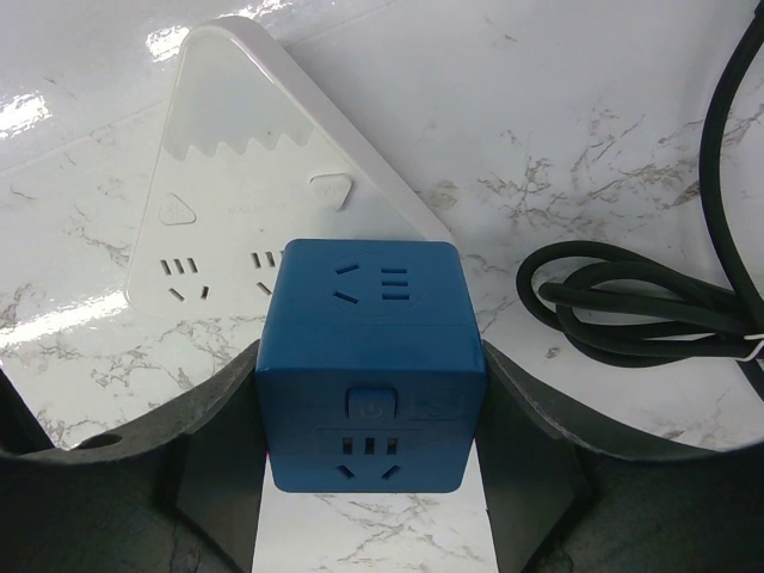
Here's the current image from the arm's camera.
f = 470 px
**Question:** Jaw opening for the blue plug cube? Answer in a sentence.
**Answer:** To fit around the blue plug cube, the fingers should spread 5.7 centimeters.

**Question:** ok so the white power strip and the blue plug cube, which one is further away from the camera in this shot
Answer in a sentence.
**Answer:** Seen from the camera, of the white power strip and the blue plug cube the further one is the white power strip.

